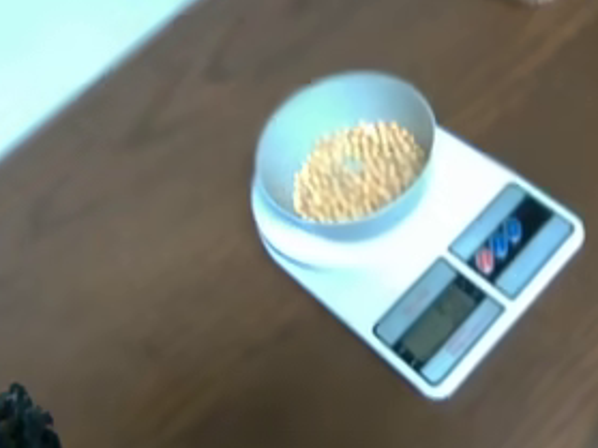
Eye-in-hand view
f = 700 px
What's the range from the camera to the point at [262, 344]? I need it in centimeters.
roughly 48.6 cm
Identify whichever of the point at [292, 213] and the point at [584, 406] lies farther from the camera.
the point at [292, 213]
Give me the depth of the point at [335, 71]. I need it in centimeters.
roughly 60.0 cm
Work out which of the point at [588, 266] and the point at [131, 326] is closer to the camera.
the point at [588, 266]
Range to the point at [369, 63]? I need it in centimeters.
roughly 59.5 cm
